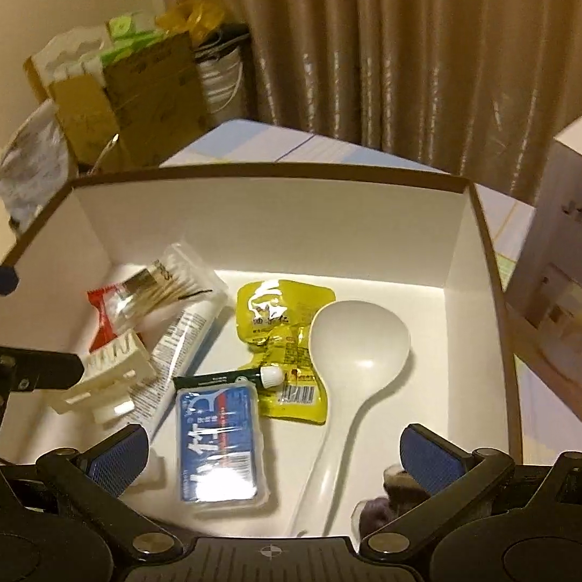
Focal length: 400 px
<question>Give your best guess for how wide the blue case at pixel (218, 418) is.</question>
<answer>The blue case at pixel (218, 418): about 51 millimeters.</answer>
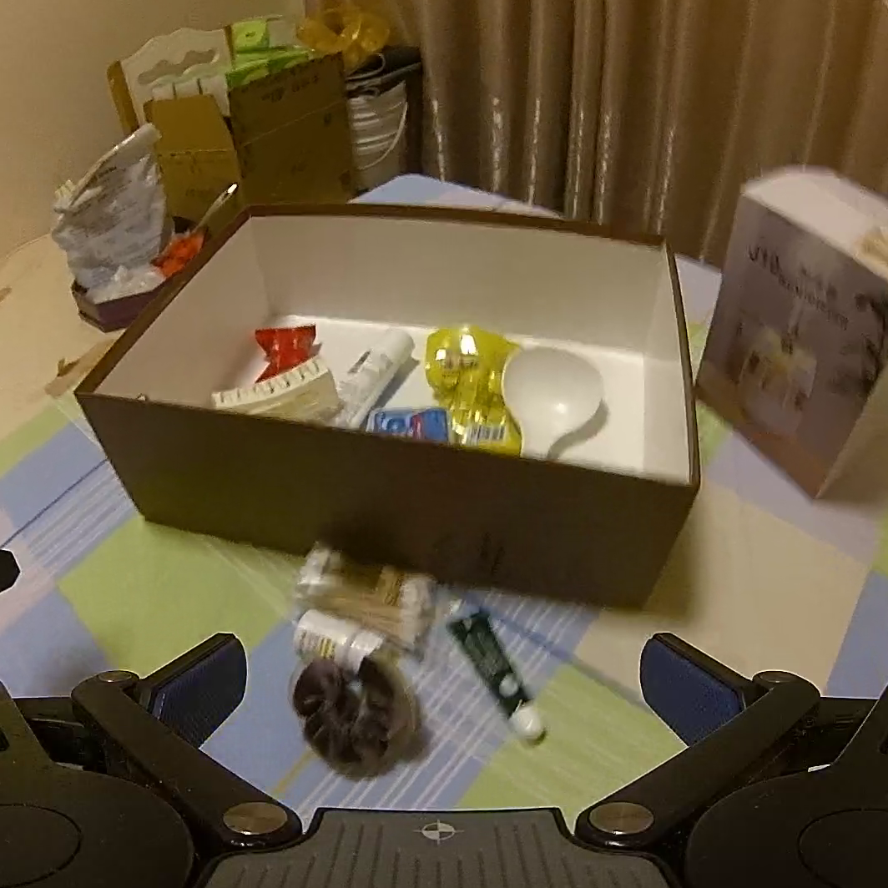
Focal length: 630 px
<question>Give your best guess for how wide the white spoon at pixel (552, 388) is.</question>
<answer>The white spoon at pixel (552, 388): about 71 millimeters.</answer>
